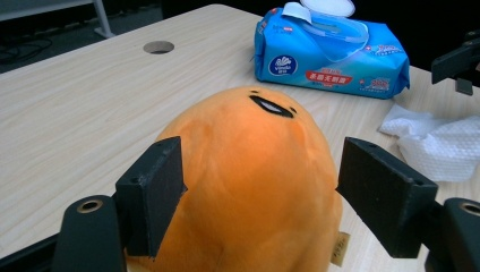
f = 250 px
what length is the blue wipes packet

19.8 centimeters

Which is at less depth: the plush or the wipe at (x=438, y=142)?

the plush

